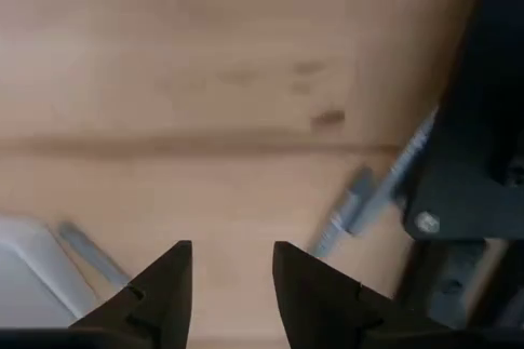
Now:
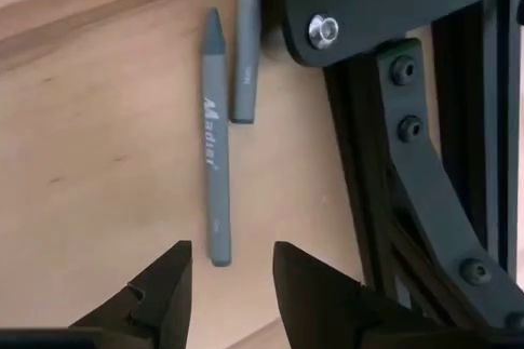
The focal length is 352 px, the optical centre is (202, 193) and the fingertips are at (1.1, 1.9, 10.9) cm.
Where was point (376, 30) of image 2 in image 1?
[462, 232]
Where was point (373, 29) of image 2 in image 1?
[460, 231]
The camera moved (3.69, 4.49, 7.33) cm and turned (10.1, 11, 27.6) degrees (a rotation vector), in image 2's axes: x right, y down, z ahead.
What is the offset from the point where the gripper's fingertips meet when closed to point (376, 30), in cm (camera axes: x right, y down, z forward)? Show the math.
Match in image 1: (462, 232)
Lens distortion: small
With the camera's turn undone = (462, 232) rotated by (-10.1, -11, -27.6) degrees = (376, 188)
Disparity in y = 188 − 30 = 158 px
Pixels from centre = 188 − 193 = -5 px
Depth = (focal length × move down − pixels from centre × move ahead) / disparity = (352 × 4.49 − (-5) × 7.33) / 158 = (1580.48 − (-36.65)) / 158 = 1617.13 / 158 = 10.2 cm
Right of the camera = (x − centre x) × depth / focal length = (376 − 202) × 10.2 / 352 = 5.0 cm
Down from the camera = (y − centre y) × depth / focal length = (30 − 193) × 10.2 / 352 = -4.7 cm
Offset = (right, down, depth) − fingertips = (5.0, -4.7, 10.2) − (1.1, 1.9, 10.9) = (3.9, -6.6, -0.7) cm
Between the fingers? no
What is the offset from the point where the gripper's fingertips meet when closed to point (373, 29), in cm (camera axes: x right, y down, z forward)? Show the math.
Match in image 1: (460, 231)
Lens distortion: small
With the camera's turn undone = (460, 231) rotated by (-10.1, -11, -27.6) degrees = (374, 188)
Disparity in y = 188 − 29 = 159 px
Pixels from centre = 188 − 193 = -5 px
Depth = (focal length × move down − pixels from centre × move ahead) / disparity = (352 × 4.49 − (-5) × 7.33) / 159 = (1580.48 − (-36.65)) / 159 = 1617.13 / 159 = 10.2 cm
Right of the camera = (x − centre x) × depth / focal length = (373 − 202) × 10.2 / 352 = 5.0 cm
Down from the camera = (y − centre y) × depth / focal length = (29 − 193) × 10.2 / 352 = -4.8 cm
Offset = (right, down, depth) − fingertips = (5.0, -4.8, 10.2) − (1.1, 1.9, 10.9) = (3.9, -6.7, -0.7) cm
Between the fingers? no
